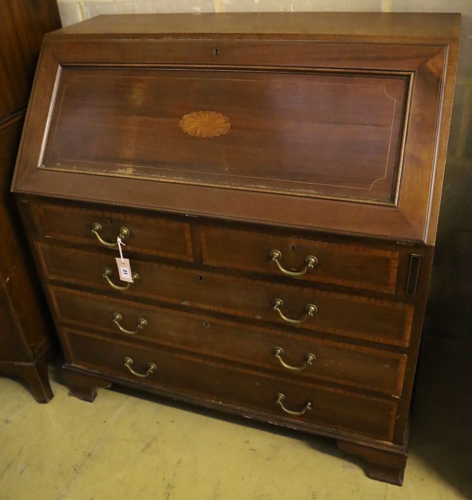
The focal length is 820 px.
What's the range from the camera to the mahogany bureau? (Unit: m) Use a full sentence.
The mahogany bureau is at a depth of 1.94 m.
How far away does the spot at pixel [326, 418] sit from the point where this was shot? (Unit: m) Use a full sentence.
The range from the camera to the spot at pixel [326, 418] is 2.20 m.
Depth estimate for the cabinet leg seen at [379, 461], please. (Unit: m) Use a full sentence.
The cabinet leg seen at [379, 461] appears at a camera distance of 2.19 m.
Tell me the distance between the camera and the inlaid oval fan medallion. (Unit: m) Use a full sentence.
Along the camera's viewing axis, the inlaid oval fan medallion is 2.02 m out.
